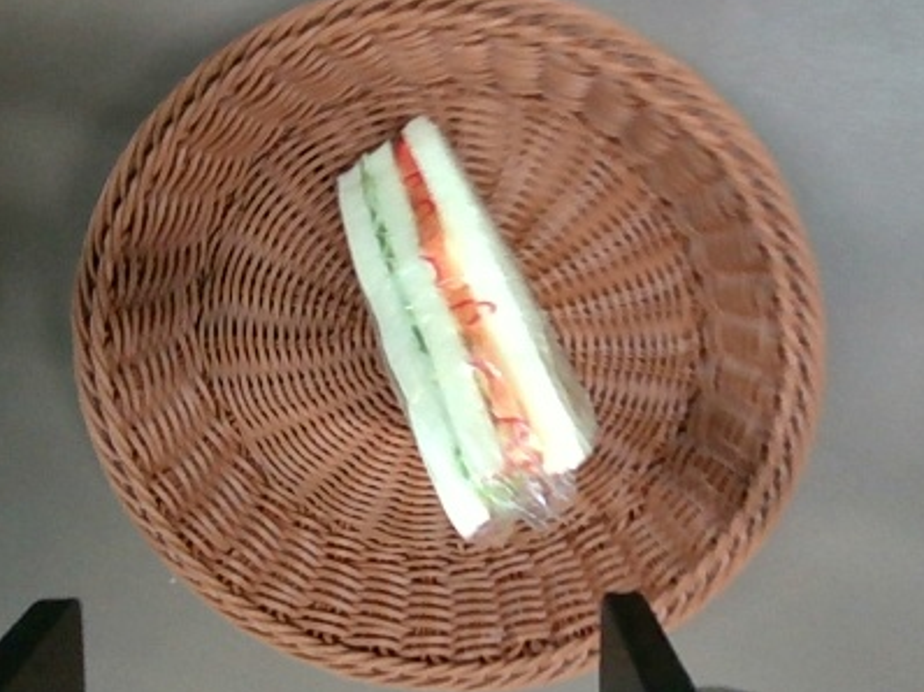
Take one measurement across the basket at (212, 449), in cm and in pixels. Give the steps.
Real span ≈ 28.8 cm
Edges: (75, 337), (823, 337)
Span in pixels = 823 − 75 = 748 px
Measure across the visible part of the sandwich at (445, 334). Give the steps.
Real span ≈ 5.4 cm
Edges: (387, 364), (528, 293)
Span in pixels = √((528 − 387)² + (364 − 293)²) = 158 px
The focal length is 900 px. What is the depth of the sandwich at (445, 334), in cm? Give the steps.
Depth = focal length × real span / span in pixels = 900 × 5.4 / 158 = 30.8 cm
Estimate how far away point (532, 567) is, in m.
0.41
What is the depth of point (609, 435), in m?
0.40
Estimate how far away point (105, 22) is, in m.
0.38
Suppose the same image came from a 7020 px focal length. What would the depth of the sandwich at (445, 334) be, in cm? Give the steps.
Depth = focal length × real span / span in pixels = 7020 × 5.4 / 158 = 239.9 cm
